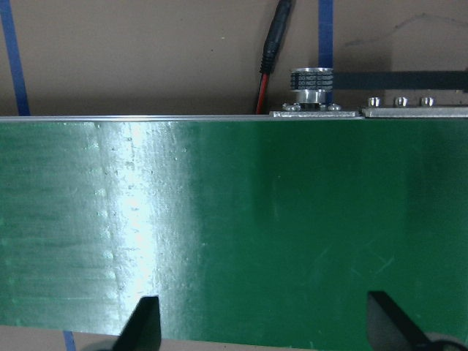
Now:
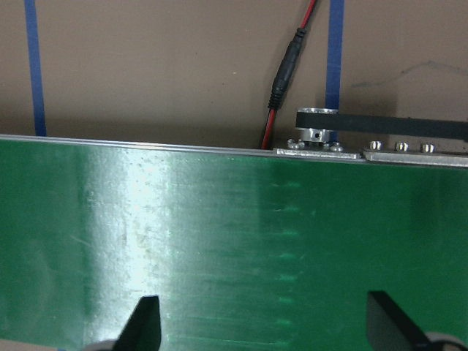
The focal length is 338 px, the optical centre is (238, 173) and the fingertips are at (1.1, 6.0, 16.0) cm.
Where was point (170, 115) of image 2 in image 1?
[159, 86]
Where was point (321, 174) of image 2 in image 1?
[319, 135]
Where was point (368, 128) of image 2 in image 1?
[365, 85]
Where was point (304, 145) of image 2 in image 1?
[300, 108]
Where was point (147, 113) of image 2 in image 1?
[134, 86]
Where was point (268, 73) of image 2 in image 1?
[258, 36]
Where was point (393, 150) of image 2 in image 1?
[392, 105]
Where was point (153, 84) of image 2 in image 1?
[139, 55]
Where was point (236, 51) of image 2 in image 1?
[223, 14]
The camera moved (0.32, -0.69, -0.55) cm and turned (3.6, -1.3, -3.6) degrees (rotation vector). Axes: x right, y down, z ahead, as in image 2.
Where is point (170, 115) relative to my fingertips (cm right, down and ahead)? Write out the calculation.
Match in image 1: (159, 86)
Lens distortion: small, but the point shifts too little to triangulate reliably
Depth: about 27.2 cm
Right of the camera = (x - centre x) * depth / focal length = (170 - 238) * 27.2 / 338 = -5.5 cm
Down from the camera = (y - centre y) * depth / focal length = (115 - 173) * 27.2 / 338 = -4.7 cm
Offset = (right, down, depth) - fingertips = (-5.5, -4.7, 27.2) - (1.1, 6.0, 16.0) = (-6.6, -10.7, 11.2) cm
Would closing now pinch that exact spot? no
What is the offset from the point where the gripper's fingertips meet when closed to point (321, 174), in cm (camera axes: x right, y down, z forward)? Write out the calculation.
Match in image 1: (319, 135)
Lens distortion: small
Corrected for the turn = (319, 135) rotated by (-3.6, 1.3, 3.6) degrees = (328, 162)
Shift in y = 162 - 174 = -12 px
Pixels from centre = 162 - 173 = -11 px
Depth = (focal length * move down - pixels from centre * move ahead) / shift = (338 * (-0.69) - (-11) * (-0.55)) / (-12) = (-233.22 - 6.05) / (-12) = -239.27 / (-12) = 19.9 cm
Right of the camera = (x - centre x) * depth / focal length = (321 - 238) * 19.9 / 338 = 4.9 cm
Down from the camera = (y - centre y) * depth / focal length = (174 - 173) * 19.9 / 338 = 0.1 cm
Offset = (right, down, depth) - fingertips = (4.9, 0.1, 19.9) - (1.1, 6.0, 16.0) = (3.8, -5.9, 3.9) cm
Would closing now pinch that exact spot? no
